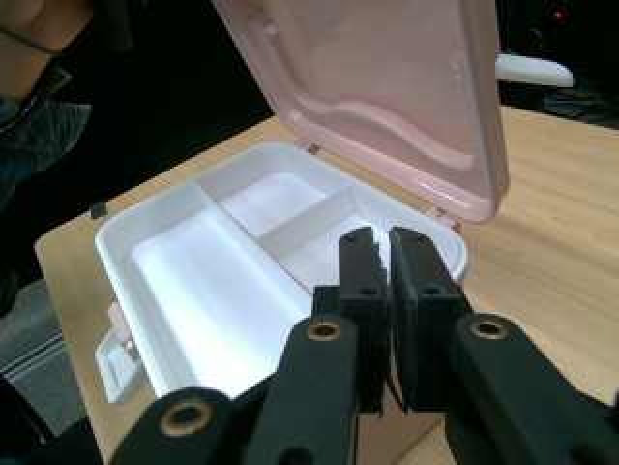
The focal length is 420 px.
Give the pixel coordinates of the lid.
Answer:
(374, 80)

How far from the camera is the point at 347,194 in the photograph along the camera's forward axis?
27.7 centimetres

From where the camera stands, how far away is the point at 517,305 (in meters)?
0.319

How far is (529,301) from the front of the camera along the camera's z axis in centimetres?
31.8

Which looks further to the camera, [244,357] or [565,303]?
[565,303]

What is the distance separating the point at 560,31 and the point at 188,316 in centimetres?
207.7

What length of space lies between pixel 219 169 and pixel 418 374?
28.7 cm

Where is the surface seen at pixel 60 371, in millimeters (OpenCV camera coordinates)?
(-772, 432, 1382)

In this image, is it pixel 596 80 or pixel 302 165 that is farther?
pixel 596 80

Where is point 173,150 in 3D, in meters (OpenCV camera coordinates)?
(-0.308, -0.188, 0.990)

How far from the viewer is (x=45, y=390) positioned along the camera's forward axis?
4.385 ft

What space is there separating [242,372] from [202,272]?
3.53 inches

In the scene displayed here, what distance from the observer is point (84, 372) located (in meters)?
0.391

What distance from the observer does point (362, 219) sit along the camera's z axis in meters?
0.277

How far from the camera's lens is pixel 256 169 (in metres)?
0.350

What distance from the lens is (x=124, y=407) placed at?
0.345m

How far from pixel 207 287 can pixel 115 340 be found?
0.194 ft

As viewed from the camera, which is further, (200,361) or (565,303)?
(565,303)
